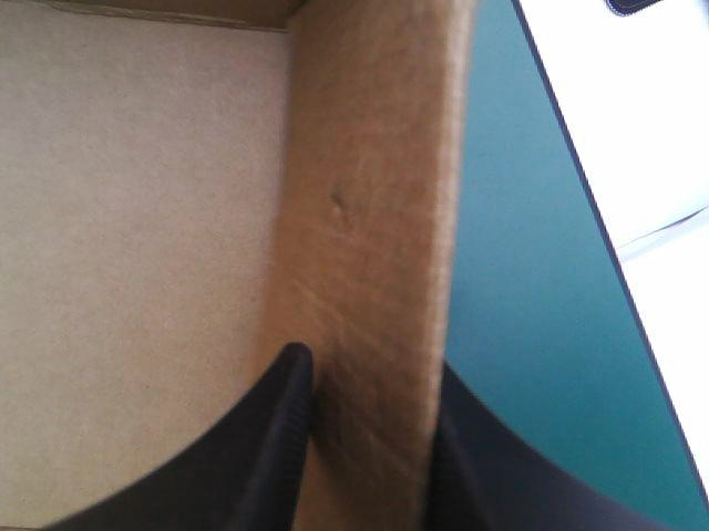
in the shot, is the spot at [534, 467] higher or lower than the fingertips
The spot at [534, 467] is lower in the shot.
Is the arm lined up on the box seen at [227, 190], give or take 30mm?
No.
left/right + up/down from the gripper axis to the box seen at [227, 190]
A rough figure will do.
Move the gripper 2in left and 1in up.
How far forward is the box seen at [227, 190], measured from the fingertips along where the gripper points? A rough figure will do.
The box seen at [227, 190] is 3in ahead.
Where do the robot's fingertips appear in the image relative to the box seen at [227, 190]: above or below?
The robot's fingertips appear below the box seen at [227, 190] in the image.
